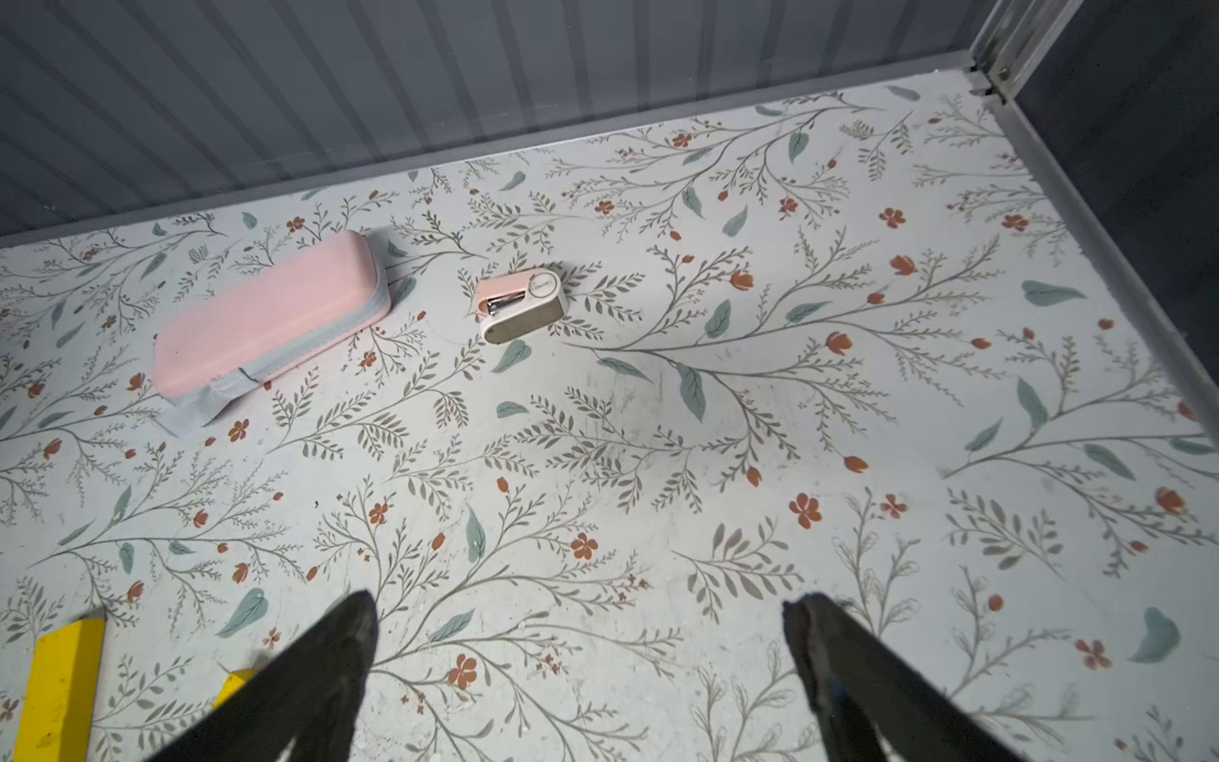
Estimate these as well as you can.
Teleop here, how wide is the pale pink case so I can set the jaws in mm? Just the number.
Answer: 72
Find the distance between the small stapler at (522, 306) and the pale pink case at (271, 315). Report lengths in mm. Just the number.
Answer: 182
